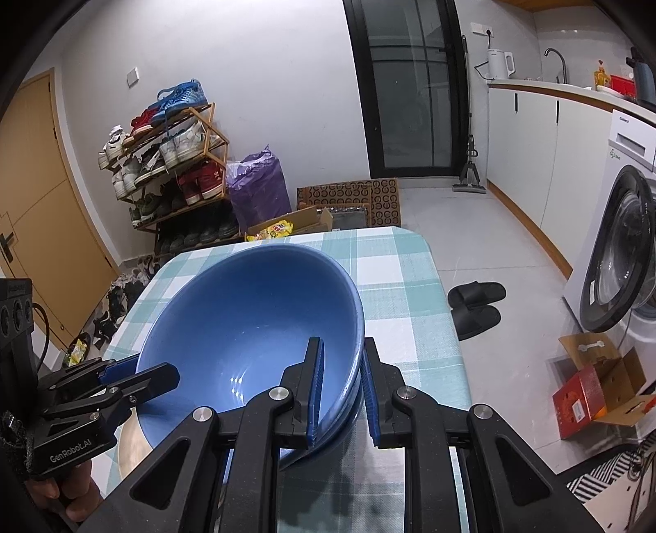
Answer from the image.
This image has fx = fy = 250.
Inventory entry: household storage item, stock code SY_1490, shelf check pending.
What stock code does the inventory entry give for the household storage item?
The stock code given is SY_1490.

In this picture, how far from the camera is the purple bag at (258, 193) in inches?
40.6 inches.

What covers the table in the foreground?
A checked tablecloth

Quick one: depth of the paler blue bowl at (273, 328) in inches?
8.3 inches.

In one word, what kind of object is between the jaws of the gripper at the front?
Bowl

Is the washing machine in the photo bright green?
No, the washing machine is white.

